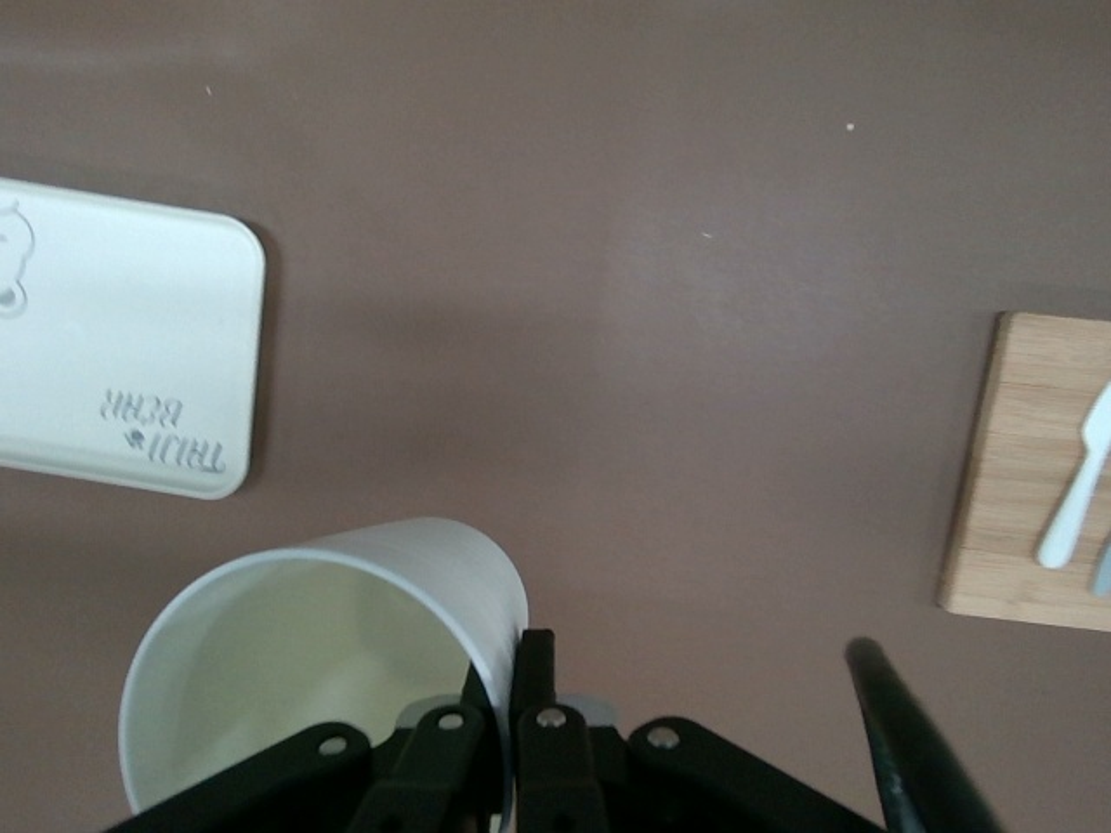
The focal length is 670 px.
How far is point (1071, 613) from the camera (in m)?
0.525
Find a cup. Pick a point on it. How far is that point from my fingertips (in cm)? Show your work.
Where the fingertips would meet: at (515, 663), depth ≈ 16.4 cm
Cup: at (365, 623), depth ≈ 20.1 cm
Ahead = object depth - fingertip depth = 20.1 - 16.4 = 3.7 cm
Right of the fingertips ≈ -4.8 cm
Down from the fingertips ≈ 0.2 cm
Distance = sqrt(ahead^2 + right^2 + down^2) = sqrt(3.7^2 + (-4.8)^2 + 0.2^2) = 6.1 cm
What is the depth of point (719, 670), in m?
0.556
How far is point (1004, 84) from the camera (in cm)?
47.5
